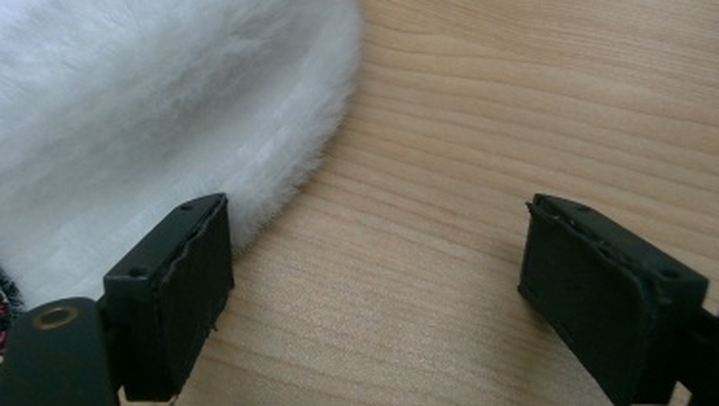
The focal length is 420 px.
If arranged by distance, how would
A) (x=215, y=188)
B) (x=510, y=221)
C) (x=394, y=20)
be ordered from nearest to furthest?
(x=215, y=188)
(x=510, y=221)
(x=394, y=20)

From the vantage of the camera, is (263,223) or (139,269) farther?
(263,223)

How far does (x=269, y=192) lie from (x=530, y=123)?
3.29 inches

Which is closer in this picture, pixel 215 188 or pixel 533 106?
pixel 215 188

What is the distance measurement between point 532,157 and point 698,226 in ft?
0.16

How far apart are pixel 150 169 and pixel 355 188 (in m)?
0.06

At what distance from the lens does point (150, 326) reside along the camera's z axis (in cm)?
6.1

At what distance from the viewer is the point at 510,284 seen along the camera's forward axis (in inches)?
4.43

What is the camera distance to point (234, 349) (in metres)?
0.10

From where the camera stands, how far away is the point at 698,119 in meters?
0.14

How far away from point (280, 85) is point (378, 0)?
7.6 centimetres

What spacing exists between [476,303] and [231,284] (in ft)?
0.21

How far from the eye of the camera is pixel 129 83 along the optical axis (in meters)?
0.10

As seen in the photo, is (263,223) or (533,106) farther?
(533,106)

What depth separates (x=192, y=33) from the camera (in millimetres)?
105

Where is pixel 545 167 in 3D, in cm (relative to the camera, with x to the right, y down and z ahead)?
(5.5, -1.1, 12.6)

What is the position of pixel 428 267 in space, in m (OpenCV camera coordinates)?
(0.018, 0.017, 0.113)

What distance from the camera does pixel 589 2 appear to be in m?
0.16

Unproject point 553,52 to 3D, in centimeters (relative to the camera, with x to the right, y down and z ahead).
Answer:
(6.7, -5.2, 14.5)

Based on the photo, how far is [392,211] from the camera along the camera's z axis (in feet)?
0.39

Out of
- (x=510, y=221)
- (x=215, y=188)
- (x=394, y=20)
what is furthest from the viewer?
(x=394, y=20)

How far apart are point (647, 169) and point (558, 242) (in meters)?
0.07

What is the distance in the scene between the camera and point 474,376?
0.10m
